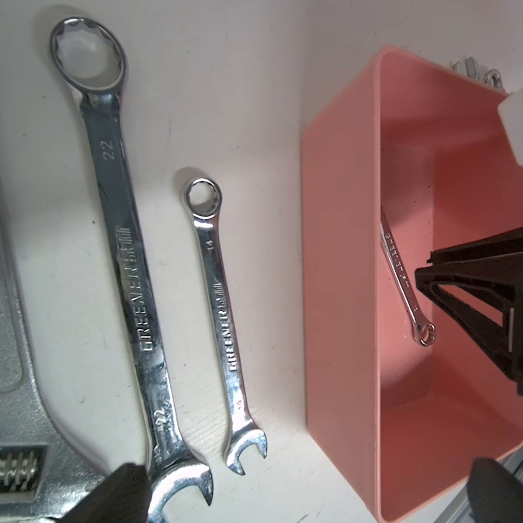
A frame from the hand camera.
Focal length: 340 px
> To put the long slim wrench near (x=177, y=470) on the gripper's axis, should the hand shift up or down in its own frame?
In the end effector's frame, pointing straight at the long slim wrench near (x=177, y=470) requires the gripper to move down.
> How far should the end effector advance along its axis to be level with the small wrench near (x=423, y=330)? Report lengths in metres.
To be level with the small wrench near (x=423, y=330), the gripper must still advance 0.191 metres.
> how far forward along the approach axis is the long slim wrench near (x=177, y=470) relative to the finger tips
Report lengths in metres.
Along where the gripper points, the separation between its tips and the long slim wrench near (x=177, y=470) is 0.069 metres.
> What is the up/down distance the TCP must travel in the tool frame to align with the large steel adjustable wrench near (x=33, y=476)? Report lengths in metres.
In the end effector frame, the vertical misalignment between the approach axis and the large steel adjustable wrench near (x=33, y=476) is 0.058 metres down.
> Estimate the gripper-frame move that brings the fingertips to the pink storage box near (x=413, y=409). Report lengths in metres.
The fingertips will meet the pink storage box near (x=413, y=409) after a gripper-frame move of 0.088 metres to the right, 0.134 metres down and 0.154 metres forward.
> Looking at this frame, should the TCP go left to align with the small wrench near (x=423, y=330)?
nope
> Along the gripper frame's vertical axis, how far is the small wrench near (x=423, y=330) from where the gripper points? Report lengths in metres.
In the gripper's frame, the vertical correction needed to align with the small wrench near (x=423, y=330) is 0.082 metres down.
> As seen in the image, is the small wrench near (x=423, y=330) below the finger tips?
Nope.
